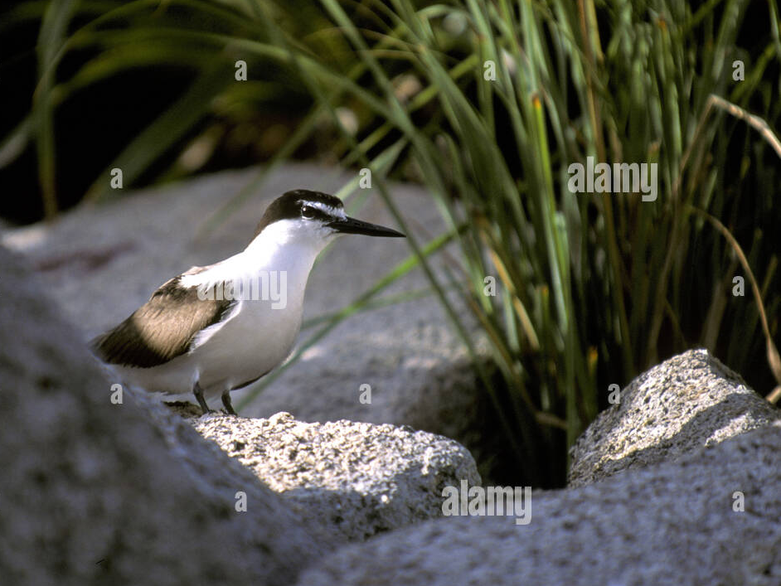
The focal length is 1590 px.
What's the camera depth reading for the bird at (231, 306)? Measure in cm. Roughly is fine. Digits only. 81
